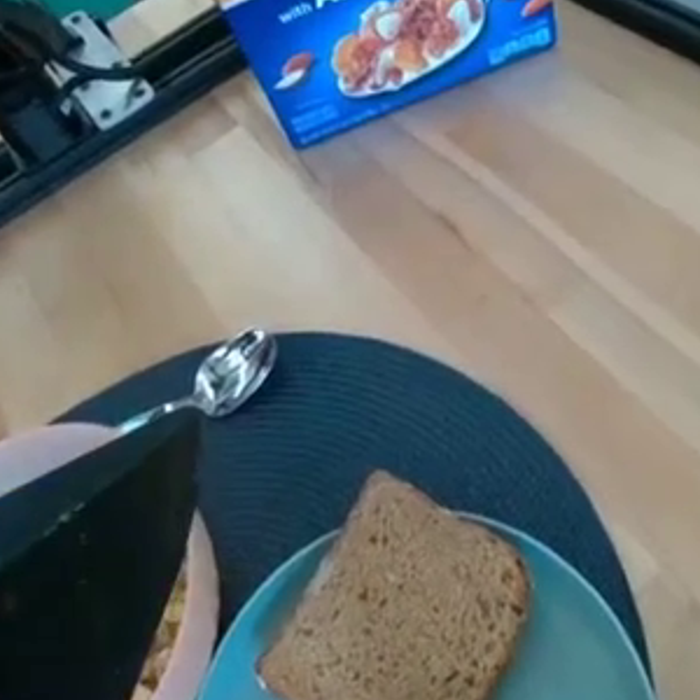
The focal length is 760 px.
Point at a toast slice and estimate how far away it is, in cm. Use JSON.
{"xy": [386, 659], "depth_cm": 30.6}
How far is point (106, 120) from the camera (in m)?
0.588
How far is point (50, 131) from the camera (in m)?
0.567
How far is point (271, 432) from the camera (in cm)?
40.9
